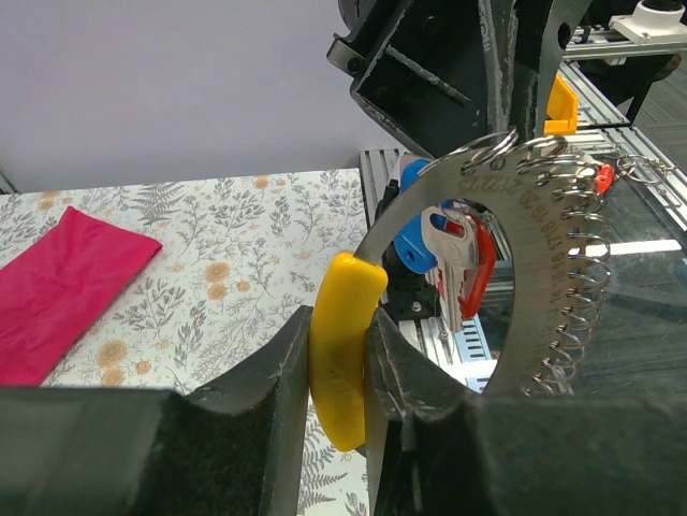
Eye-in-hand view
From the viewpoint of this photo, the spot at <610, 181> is 75.3 cm away.
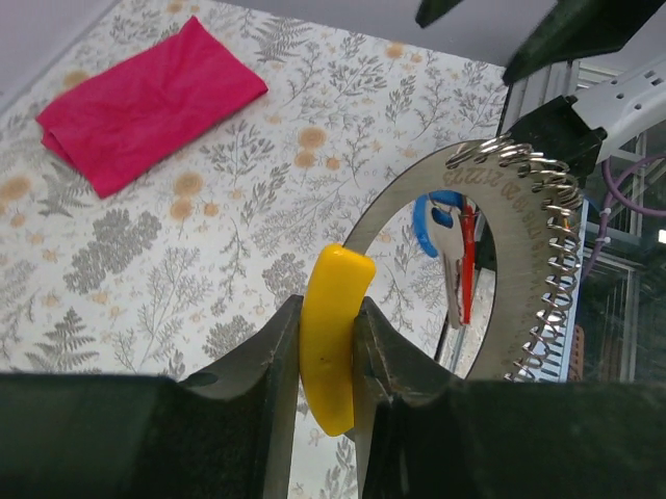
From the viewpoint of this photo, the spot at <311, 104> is 60.4 cm away.
